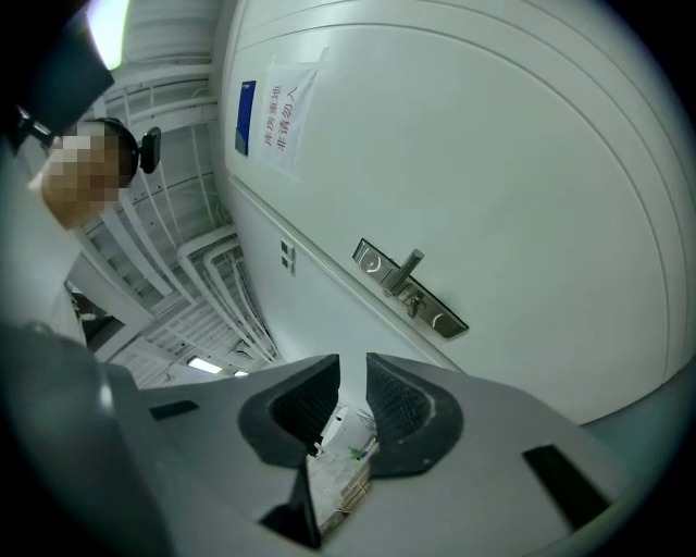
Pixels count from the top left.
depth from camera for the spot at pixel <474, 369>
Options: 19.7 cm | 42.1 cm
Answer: 42.1 cm
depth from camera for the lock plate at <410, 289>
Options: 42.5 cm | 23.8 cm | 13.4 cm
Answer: 42.5 cm
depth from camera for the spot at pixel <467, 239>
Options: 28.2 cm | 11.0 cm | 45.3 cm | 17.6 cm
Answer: 28.2 cm
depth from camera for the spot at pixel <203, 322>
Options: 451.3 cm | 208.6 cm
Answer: 208.6 cm
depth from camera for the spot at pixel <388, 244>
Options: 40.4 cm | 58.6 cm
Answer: 40.4 cm
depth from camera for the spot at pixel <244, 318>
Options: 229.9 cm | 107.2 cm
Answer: 229.9 cm
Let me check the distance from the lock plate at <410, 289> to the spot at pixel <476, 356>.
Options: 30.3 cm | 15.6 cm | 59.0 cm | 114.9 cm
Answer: 30.3 cm
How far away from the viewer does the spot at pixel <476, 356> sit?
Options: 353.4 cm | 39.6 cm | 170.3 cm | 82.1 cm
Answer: 39.6 cm
